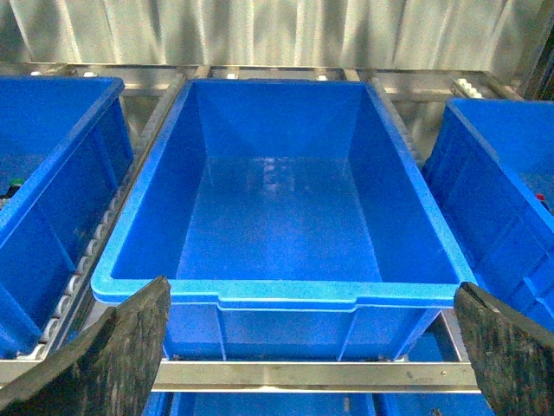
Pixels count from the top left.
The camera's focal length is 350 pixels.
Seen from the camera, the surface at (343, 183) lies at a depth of sixty-eight centimetres.
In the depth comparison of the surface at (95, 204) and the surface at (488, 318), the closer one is the surface at (488, 318).
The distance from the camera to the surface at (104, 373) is seven centimetres.
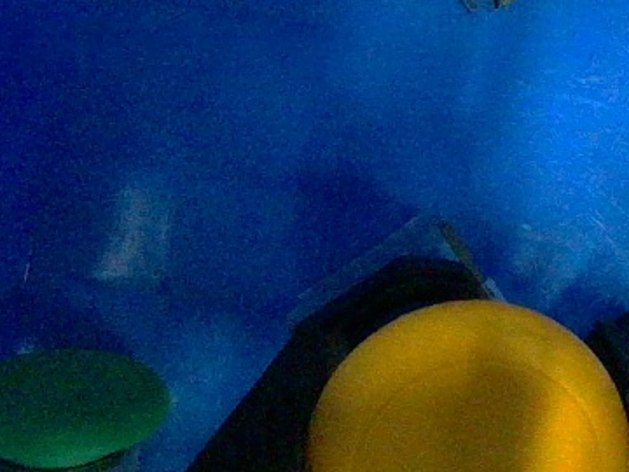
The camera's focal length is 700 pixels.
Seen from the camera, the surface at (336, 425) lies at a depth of eight centimetres.
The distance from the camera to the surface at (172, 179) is fourteen centimetres.
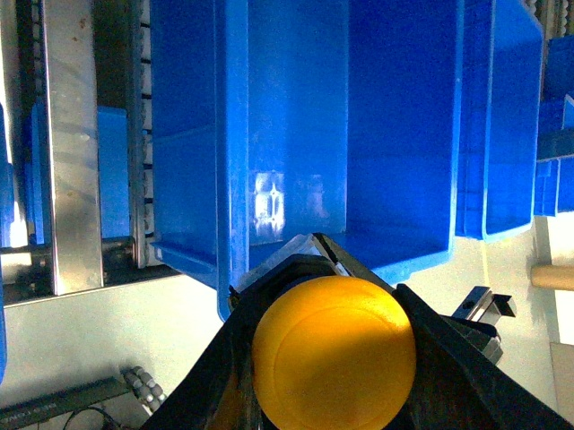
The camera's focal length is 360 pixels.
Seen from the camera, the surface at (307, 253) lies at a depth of eleven centimetres.
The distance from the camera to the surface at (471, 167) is fifty-eight centimetres.
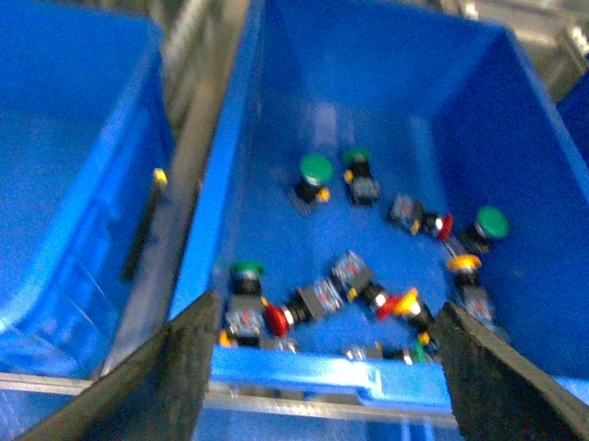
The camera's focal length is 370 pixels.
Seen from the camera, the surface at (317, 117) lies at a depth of fifty-eight centimetres.
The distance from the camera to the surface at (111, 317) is thirty-two centimetres.
